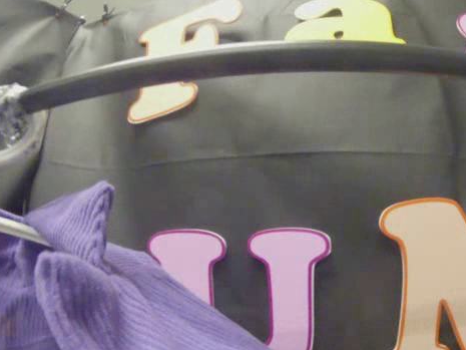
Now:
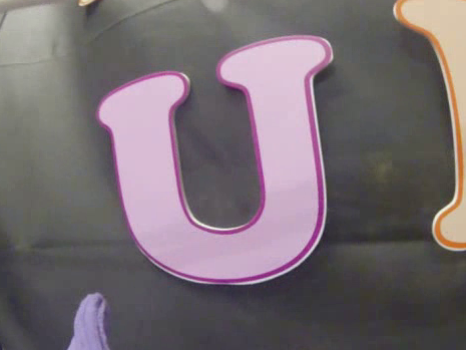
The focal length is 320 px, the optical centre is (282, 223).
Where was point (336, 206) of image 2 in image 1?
[318, 346]
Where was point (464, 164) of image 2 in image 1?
[405, 329]
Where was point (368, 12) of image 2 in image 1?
[363, 206]
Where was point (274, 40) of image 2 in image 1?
[291, 229]
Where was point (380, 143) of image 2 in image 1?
[351, 311]
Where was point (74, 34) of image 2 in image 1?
[123, 150]
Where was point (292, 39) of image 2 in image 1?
[304, 231]
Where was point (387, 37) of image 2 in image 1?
[372, 232]
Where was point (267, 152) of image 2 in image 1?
[276, 308]
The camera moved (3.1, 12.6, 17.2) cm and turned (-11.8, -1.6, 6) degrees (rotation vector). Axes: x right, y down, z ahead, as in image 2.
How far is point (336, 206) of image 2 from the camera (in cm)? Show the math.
In image 1: (318, 346)
Lens distortion: too large to triangulate
Depth ≈ 30.5 cm
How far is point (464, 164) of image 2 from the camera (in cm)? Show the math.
In image 1: (405, 329)
Lens distortion: too large to triangulate
Depth ≈ 26.1 cm
